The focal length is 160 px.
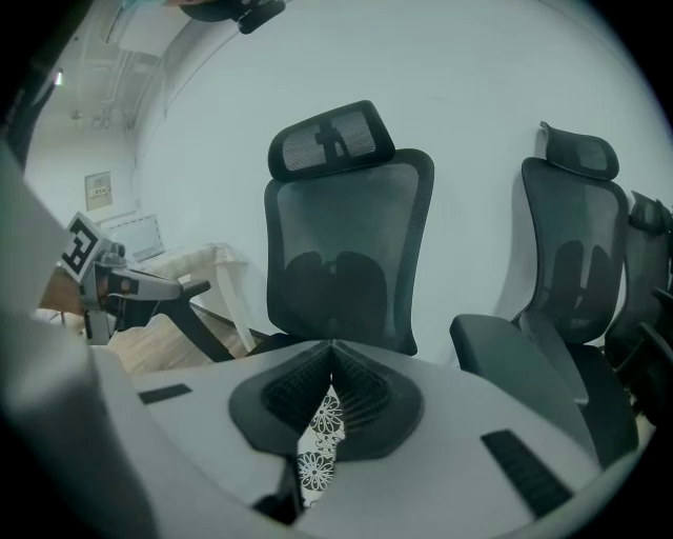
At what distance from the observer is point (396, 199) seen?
1.147ft

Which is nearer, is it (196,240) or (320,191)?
(320,191)

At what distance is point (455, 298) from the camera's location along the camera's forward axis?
1.627 feet

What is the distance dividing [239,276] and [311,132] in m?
0.827

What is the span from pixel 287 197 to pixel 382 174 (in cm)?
29.4

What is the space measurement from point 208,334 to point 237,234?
0.554m

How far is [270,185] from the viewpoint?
500mm

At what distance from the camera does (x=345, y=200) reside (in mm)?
401

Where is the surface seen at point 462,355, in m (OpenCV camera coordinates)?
(0.117, 0.084, 0.112)

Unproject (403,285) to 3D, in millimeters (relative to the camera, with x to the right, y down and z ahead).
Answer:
(154, 47, 346)

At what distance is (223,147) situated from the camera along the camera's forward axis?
58.7 centimetres

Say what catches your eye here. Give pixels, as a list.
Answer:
- flowered cushion (315, 442)

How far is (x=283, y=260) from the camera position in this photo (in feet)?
1.574

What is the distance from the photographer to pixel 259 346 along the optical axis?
0.452m

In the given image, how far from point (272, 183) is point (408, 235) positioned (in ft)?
1.531

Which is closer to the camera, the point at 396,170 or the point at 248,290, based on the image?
the point at 396,170

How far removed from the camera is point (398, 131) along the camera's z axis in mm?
377

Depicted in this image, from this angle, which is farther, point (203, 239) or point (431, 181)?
point (203, 239)
